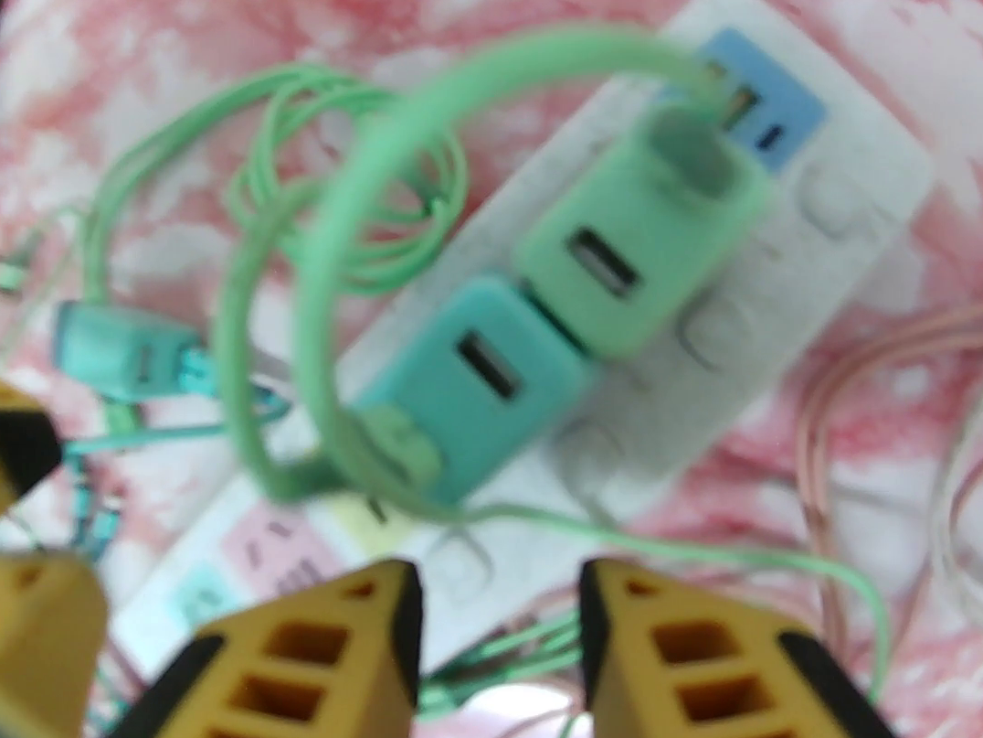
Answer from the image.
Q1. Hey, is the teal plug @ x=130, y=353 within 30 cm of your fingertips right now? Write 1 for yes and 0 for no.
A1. 1

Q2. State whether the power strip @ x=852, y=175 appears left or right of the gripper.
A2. Right.

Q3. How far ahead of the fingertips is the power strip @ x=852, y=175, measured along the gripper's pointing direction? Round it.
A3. 7 cm.

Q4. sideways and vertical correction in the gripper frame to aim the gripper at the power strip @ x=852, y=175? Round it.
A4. 8 cm right, 5 cm up.

